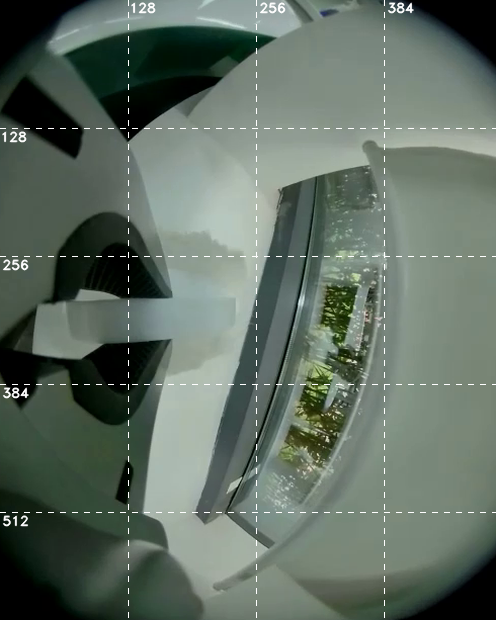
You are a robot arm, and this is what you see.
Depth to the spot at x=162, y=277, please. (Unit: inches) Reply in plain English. 3.4 inches.
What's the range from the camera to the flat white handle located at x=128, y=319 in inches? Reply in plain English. I'd estimate 3.1 inches.
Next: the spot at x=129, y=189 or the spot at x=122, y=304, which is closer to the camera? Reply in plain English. The spot at x=129, y=189, I think.
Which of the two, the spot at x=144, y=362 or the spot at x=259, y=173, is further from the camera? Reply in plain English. The farther one is the spot at x=259, y=173.
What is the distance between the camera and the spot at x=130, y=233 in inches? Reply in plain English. That's 2.0 inches.
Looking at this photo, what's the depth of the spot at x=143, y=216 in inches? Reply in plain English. I'd estimate 2.3 inches.
